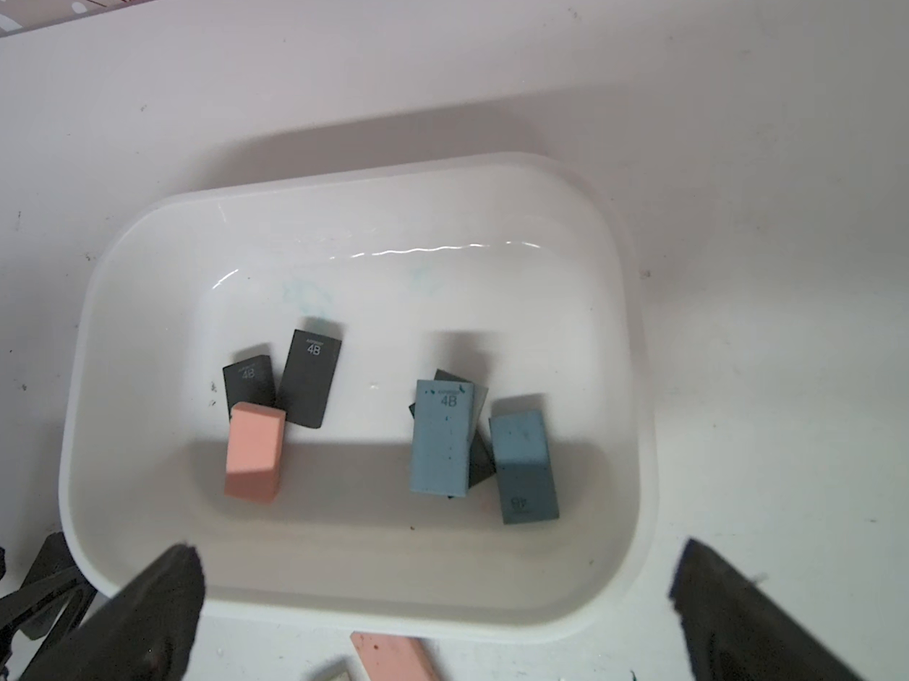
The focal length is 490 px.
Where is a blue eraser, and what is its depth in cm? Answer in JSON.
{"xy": [516, 431], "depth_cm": 22.4}
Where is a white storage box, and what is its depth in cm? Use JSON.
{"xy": [463, 265], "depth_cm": 25.4}
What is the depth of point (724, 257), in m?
0.230
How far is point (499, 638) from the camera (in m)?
0.161
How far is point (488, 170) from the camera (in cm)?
19.9
